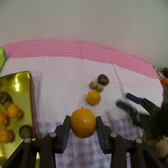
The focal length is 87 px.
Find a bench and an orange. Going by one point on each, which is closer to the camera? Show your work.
Bench: pixel (71, 73), depth ≈ 28.9 cm
Orange: pixel (83, 123), depth ≈ 9.9 cm
Depths: 9.9 < 28.9
Closer: orange
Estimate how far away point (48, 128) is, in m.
0.193
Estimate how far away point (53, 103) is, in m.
0.225
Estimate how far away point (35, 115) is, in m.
0.185
